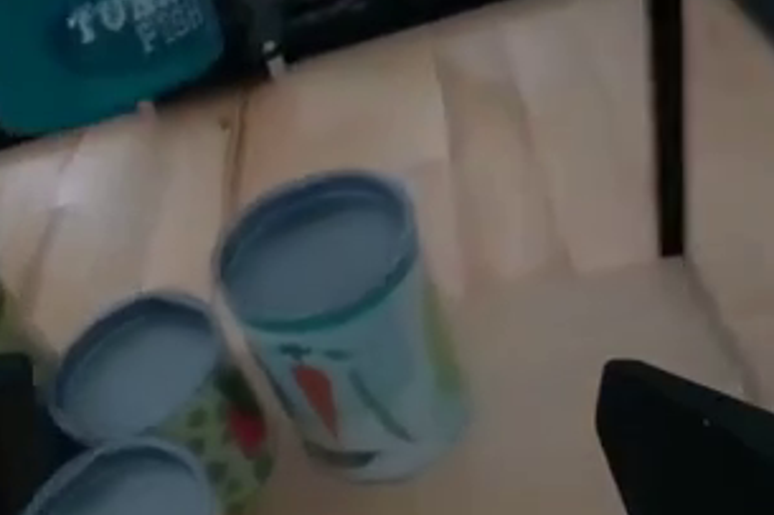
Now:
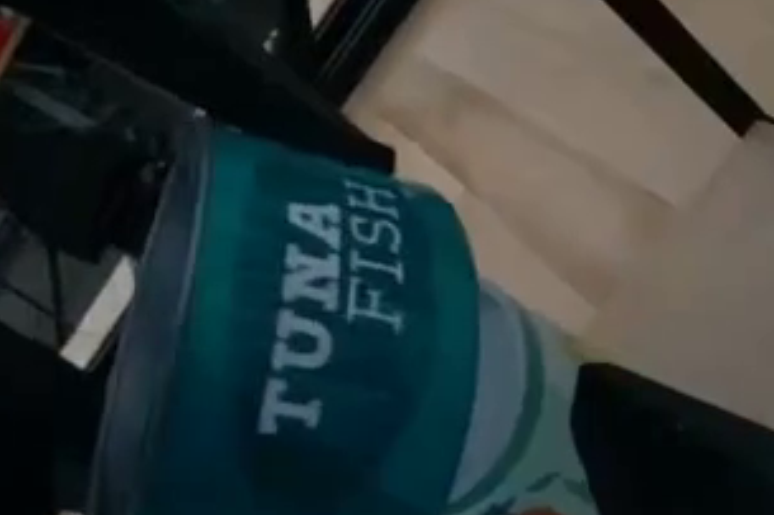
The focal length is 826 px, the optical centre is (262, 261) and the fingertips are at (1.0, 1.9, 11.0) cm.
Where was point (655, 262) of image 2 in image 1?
[529, 292]
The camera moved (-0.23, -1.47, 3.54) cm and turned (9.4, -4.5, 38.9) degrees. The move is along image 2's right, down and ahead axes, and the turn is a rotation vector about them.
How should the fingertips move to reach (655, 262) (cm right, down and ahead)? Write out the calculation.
Match in image 1: (529, 292)
Lens distortion: small
Corrected for the turn = (529, 292) rotated by (-9.4, 4.5, -38.9) degrees = (602, 219)
Disparity in x = 602 - 655 = -53 px
Pixels from centre = 602 - 262 = 340 px
Depth = (focal length * move right - pixels from centre * move ahead) / disparity = (826 * (-0.23) - 340 * 3.54) / (-53) = (-189.98 - 1203.6) / (-53) = -1393.58 / (-53) = 26.3 cm
Right of the camera = (x - centre x) * depth / focal length = (655 - 262) * 26.3 / 826 = 12.5 cm
Down from the camera = (y - centre y) * depth / focal length = (262 - 261) * 26.3 / 826 = 0.0 cm
From the fingertips = (right, down, depth) - fingertips = (12.5, 0.0, 26.3) - (1.0, 1.9, 11.0) = (11.5, -1.9, 15.3) cm
Between the fingers? no
